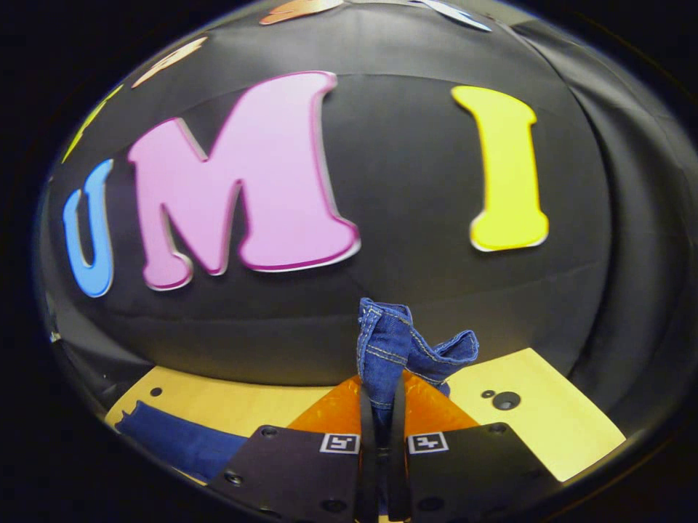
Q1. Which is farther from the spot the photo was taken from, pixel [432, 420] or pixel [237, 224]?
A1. pixel [237, 224]

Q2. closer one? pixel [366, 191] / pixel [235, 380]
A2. pixel [366, 191]

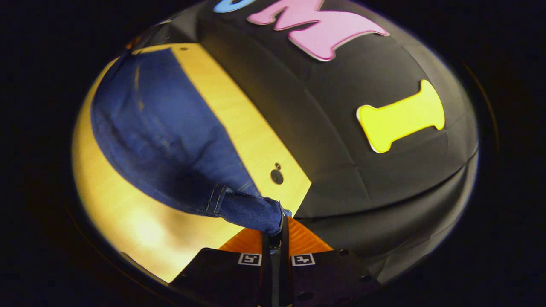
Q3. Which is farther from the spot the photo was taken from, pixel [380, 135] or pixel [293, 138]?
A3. pixel [293, 138]

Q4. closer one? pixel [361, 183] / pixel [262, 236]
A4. pixel [262, 236]

